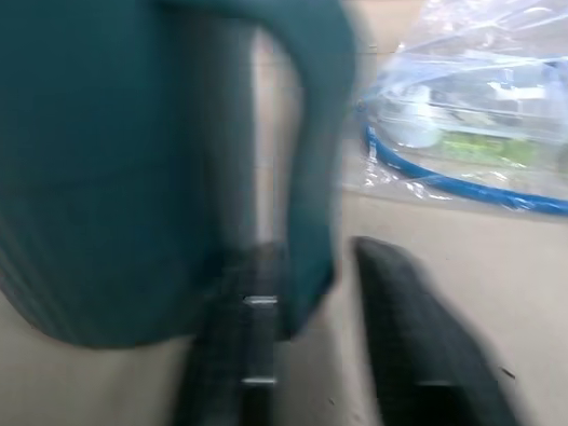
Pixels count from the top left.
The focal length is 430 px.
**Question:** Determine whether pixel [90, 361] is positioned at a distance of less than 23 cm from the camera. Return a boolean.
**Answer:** true

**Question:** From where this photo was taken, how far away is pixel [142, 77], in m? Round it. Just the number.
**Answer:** 0.06

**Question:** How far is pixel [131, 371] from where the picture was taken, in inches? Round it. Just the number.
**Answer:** 4

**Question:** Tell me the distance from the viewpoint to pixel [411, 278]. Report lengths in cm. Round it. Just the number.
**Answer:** 8

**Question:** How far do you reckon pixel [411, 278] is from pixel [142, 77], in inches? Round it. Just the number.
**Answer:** 2

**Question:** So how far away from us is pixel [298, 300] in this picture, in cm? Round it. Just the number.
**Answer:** 8

